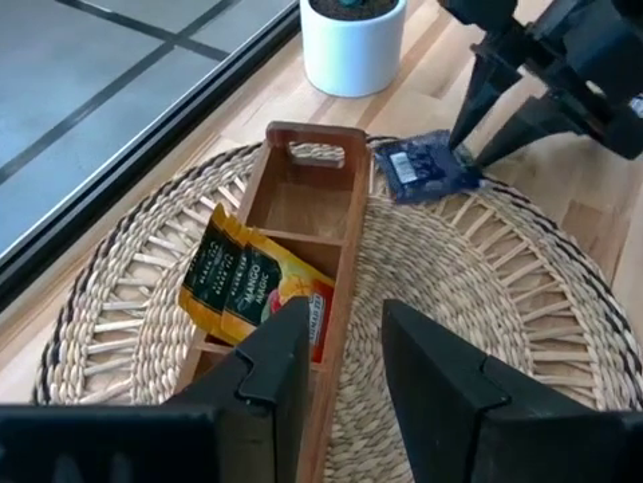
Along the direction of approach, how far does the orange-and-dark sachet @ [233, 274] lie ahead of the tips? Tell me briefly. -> Around 118 mm forward.
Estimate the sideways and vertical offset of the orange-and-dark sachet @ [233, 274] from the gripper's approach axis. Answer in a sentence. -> The alignment correction needed for the orange-and-dark sachet @ [233, 274] in the gripper's frame is 53 mm to the left and 39 mm down.
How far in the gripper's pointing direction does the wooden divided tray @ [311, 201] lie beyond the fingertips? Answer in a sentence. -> It's 222 mm.
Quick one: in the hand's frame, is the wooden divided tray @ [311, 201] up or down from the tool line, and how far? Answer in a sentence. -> The up/down offset of the wooden divided tray @ [311, 201] from the tool axis, in the gripper's frame, is 25 mm down.
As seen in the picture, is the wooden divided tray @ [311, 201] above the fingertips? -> Yes.
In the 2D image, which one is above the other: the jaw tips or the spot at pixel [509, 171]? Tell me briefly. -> In the 2D image, the spot at pixel [509, 171] is above the jaw tips.
